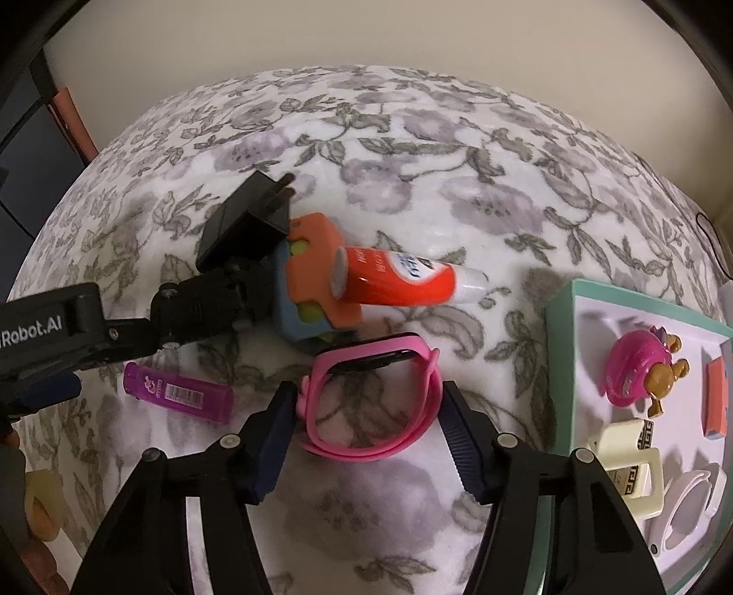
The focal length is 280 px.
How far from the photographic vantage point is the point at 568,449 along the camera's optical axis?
8.0 centimetres

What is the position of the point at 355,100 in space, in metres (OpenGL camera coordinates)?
(-0.011, 0.235, -0.244)

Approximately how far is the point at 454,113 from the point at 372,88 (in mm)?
112

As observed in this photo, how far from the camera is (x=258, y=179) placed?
125mm

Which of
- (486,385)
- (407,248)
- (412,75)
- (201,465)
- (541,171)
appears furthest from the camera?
(412,75)

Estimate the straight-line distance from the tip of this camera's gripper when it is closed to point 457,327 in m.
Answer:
0.05

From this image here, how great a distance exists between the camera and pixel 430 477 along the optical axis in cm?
10.6

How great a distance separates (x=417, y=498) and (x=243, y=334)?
0.383 feet

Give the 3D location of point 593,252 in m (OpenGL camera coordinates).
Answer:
(0.163, 0.044, -0.148)

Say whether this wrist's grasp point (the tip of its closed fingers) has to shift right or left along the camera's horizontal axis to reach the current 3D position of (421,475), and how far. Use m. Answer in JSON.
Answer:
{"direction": "right", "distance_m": 0.024}

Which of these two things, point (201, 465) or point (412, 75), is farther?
point (412, 75)

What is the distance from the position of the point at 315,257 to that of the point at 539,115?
34.3 centimetres

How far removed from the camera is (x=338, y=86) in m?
0.27

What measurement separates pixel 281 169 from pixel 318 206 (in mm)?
60

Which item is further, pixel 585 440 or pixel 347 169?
pixel 347 169

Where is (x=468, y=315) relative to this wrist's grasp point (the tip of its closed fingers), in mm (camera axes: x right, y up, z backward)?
(52, 36, -7)

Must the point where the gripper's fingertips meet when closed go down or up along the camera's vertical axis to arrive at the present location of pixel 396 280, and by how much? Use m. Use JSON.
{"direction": "up", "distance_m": 0.050}

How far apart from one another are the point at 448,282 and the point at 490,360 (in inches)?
1.75

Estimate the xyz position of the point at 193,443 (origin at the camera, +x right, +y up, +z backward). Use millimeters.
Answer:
(-89, -67, -115)

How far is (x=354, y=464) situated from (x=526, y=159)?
0.26m

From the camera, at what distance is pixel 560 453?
0.09 meters

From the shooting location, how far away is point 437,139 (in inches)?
7.73

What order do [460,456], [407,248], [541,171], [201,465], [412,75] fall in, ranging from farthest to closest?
[412,75], [541,171], [407,248], [460,456], [201,465]

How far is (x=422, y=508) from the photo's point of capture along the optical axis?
3.94 inches

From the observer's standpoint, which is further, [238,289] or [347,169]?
[347,169]

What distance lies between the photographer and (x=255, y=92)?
0.29 m

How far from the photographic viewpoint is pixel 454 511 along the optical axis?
0.10 metres
